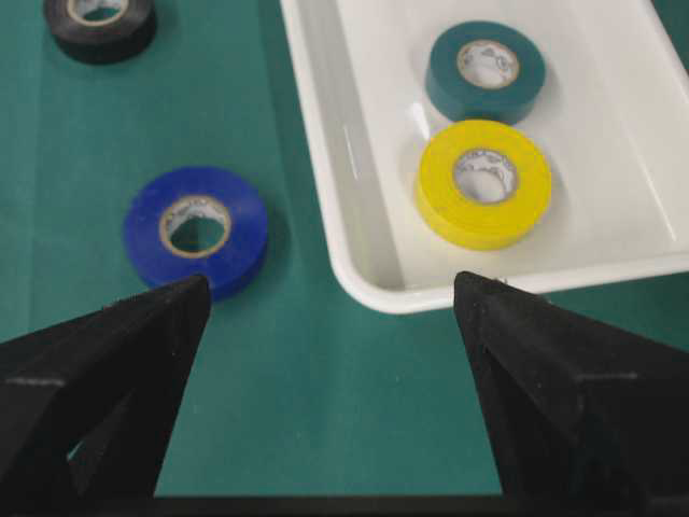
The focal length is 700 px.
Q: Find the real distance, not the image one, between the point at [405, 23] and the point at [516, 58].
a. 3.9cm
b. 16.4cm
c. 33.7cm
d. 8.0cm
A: d
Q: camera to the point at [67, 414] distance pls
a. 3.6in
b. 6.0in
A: a
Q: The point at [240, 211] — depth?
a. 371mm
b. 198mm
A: a
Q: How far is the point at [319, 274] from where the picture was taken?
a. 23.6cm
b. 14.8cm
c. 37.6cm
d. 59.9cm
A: c
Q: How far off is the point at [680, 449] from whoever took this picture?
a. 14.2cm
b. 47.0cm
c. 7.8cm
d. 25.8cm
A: c
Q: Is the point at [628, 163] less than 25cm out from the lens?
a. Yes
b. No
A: b
